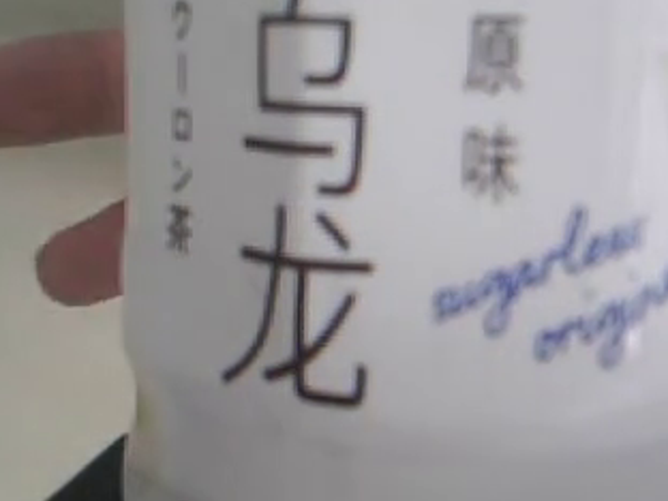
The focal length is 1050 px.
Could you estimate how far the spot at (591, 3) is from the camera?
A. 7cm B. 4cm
A
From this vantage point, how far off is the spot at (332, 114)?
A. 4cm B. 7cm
B
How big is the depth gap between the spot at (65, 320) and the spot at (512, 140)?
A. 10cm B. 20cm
B
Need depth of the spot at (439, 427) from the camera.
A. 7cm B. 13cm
A
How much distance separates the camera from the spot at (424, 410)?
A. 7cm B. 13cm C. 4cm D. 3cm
A
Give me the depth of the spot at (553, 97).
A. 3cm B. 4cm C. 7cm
C
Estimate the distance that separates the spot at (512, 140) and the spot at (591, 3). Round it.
1cm
